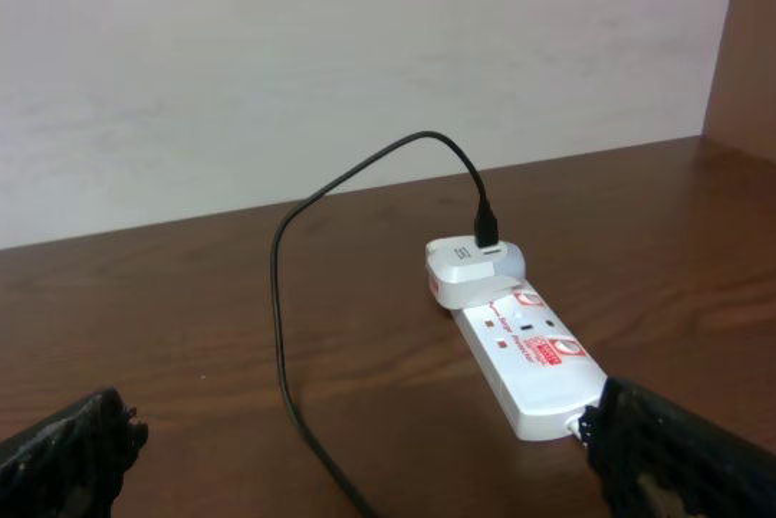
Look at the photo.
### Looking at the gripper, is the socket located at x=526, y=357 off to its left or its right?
right

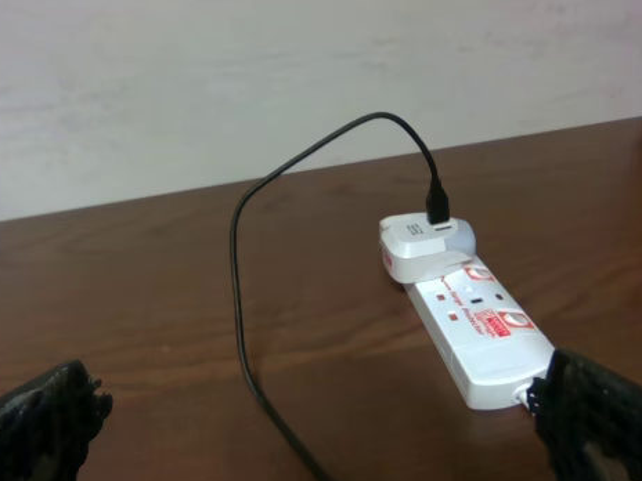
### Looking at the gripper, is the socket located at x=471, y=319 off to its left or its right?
right

